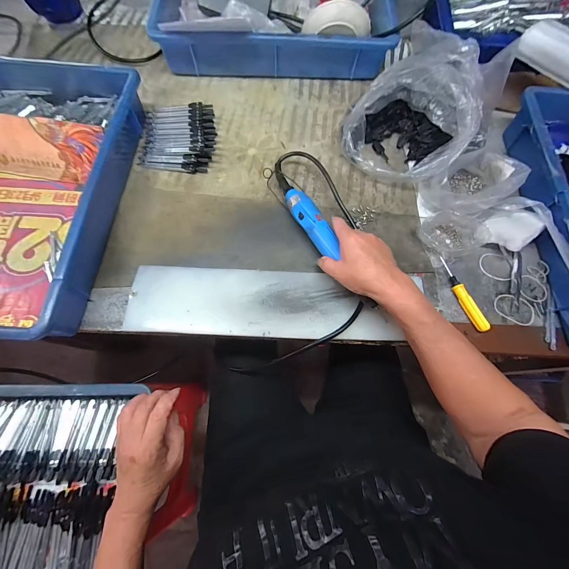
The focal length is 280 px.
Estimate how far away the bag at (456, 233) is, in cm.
41.9
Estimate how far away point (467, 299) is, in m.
0.393
